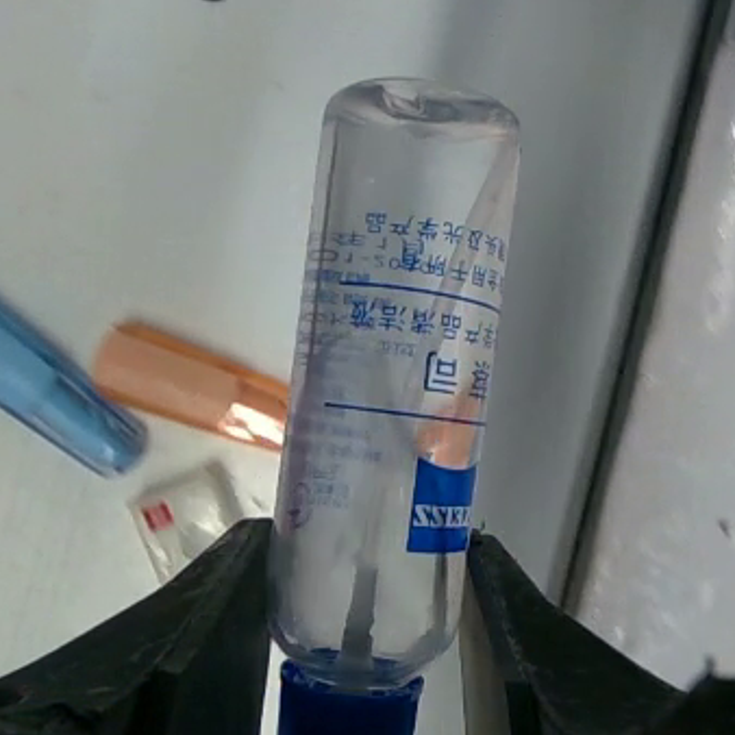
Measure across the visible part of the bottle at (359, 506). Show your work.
True span: about 2.9 cm
Endpoints: (279, 497), (471, 520)
Span in pixels = sqrt((471 - 279)^2 + (520 - 497)^2) = 193 px
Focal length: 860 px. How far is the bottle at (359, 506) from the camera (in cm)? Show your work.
Depth = focal length * true span / span in pixels = 860 * 2.9 / 193 = 12.9 cm
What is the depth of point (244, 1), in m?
0.294
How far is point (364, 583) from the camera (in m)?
0.123
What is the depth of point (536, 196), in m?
0.307
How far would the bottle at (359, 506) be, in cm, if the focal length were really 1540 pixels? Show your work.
Depth = focal length * true span / span in pixels = 1540 * 2.9 / 193 = 23.1 cm
